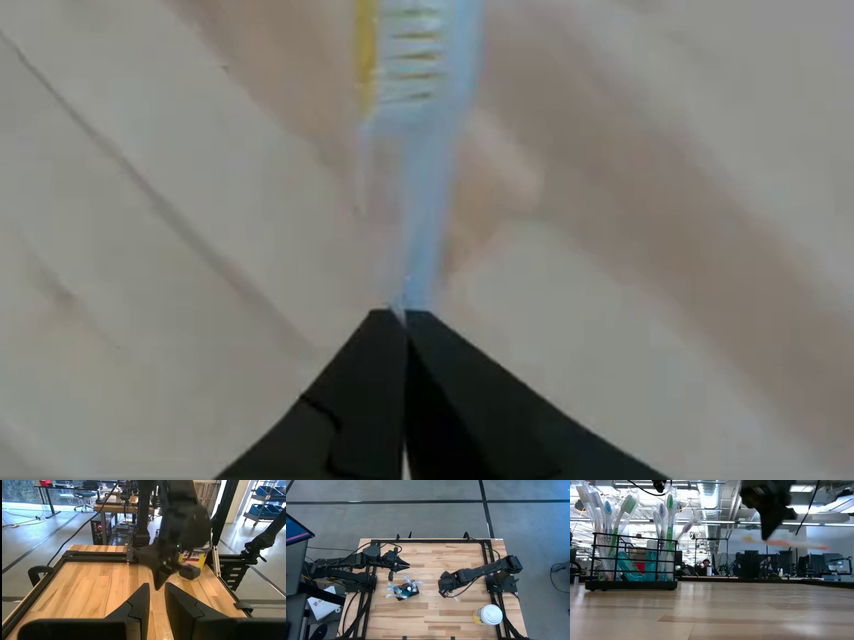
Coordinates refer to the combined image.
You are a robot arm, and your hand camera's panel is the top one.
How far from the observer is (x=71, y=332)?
21.3cm

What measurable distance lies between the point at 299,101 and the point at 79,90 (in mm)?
67

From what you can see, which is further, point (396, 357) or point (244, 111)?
point (244, 111)

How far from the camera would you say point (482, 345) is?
0.732ft

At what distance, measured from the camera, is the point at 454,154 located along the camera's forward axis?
21.4cm

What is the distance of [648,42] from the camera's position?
21.4cm

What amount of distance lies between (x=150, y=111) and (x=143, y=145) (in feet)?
0.036

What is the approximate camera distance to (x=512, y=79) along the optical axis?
212mm

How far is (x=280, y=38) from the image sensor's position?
206 millimetres

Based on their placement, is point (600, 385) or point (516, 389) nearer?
point (516, 389)

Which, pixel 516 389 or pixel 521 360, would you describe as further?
pixel 521 360

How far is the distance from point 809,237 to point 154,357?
201mm

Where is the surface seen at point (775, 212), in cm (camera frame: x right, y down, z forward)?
(10.1, -0.9, 22.3)

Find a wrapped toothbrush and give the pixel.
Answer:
(404, 105)

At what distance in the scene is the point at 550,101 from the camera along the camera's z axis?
214mm

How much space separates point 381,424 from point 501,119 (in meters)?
0.156

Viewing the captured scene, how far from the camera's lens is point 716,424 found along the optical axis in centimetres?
23.1

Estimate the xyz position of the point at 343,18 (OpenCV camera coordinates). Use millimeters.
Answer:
(-25, -65, 206)
